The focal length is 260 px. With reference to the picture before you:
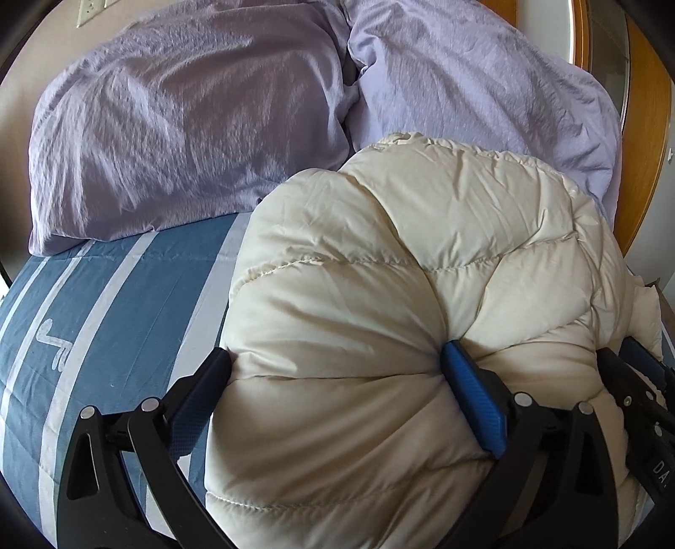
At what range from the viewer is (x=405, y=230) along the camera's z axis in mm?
101

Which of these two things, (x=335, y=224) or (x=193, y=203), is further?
(x=193, y=203)

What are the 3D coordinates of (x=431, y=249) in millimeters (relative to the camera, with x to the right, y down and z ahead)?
(39, -11, 102)

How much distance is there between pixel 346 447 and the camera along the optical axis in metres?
0.066

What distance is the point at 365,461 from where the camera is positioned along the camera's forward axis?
63mm

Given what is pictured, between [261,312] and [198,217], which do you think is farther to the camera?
[198,217]

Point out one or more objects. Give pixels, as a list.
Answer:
- blue striped bedspread (105, 304)

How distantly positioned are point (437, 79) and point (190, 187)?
300 mm

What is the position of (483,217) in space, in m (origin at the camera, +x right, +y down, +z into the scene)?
(0.062, -0.025, 0.096)

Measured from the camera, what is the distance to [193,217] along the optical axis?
0.896 feet

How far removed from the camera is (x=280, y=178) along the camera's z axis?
0.266 meters

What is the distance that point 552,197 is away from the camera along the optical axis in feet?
0.304

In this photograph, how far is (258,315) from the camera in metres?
0.095

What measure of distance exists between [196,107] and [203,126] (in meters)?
0.024

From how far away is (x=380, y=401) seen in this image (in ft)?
0.255

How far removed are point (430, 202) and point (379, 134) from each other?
0.205 meters

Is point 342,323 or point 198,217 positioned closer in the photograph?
point 342,323

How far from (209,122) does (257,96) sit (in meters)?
0.058
